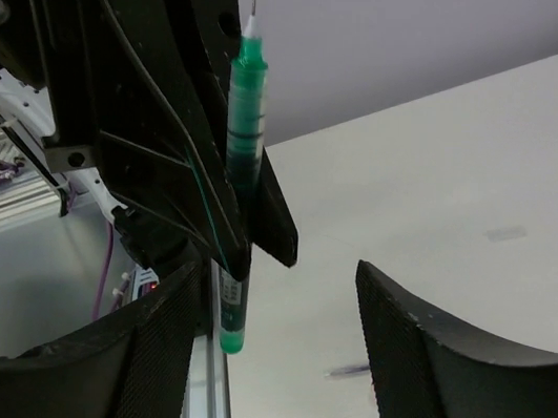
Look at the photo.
Depth to pixel <253, 377>, please. Give it in centimetres. Leave out the unit. -> 43.7
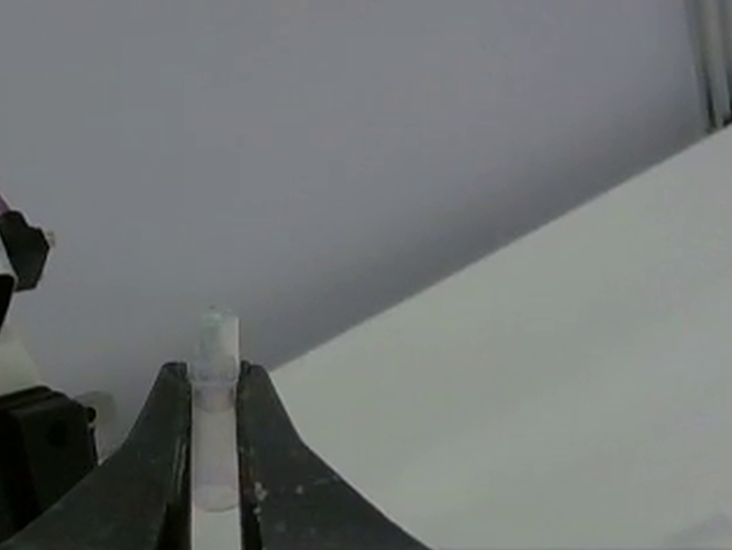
Depth to pixel <508, 263>, please. Give it in centimetres. Leave out the unit. -> 82.0
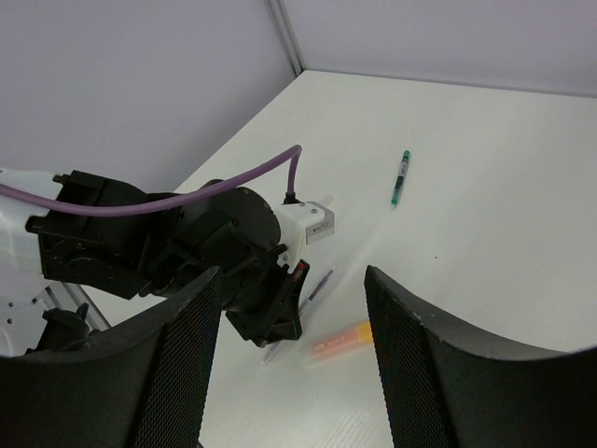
Depth to pixel <498, 328>, please. Give it in centimetres. Leave out the unit. -> 38.4
